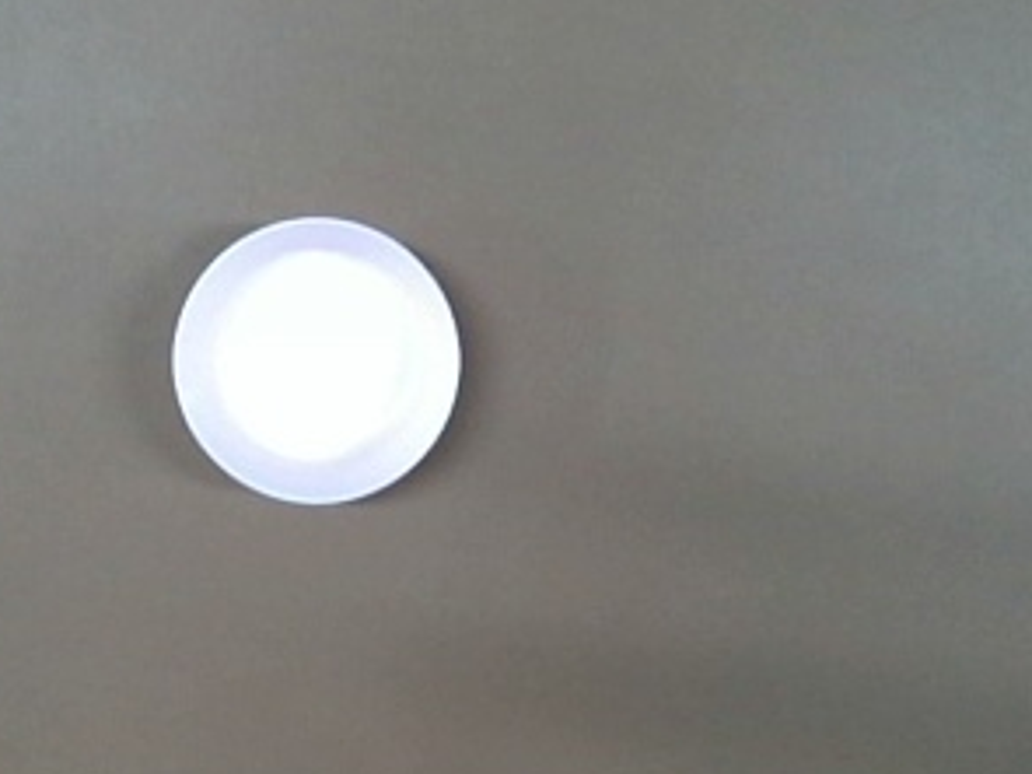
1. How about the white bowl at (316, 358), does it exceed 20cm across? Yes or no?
no
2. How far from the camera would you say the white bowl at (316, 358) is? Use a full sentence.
In camera coordinates, the white bowl at (316, 358) has a depth of 608mm.
